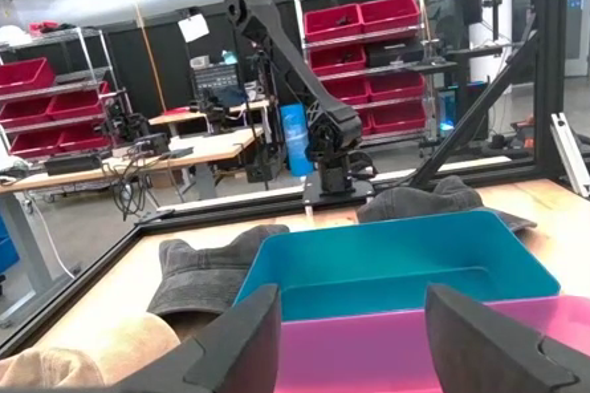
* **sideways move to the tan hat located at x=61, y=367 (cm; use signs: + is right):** -22.5
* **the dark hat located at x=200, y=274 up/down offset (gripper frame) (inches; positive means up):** -6.3
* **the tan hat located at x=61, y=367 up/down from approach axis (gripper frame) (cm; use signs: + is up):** -17.3
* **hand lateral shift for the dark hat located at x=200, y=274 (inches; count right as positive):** -5.7
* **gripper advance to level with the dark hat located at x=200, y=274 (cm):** 35.3
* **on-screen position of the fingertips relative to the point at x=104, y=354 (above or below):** above
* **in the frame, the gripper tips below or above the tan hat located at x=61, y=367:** above
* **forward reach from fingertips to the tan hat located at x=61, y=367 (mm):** 200
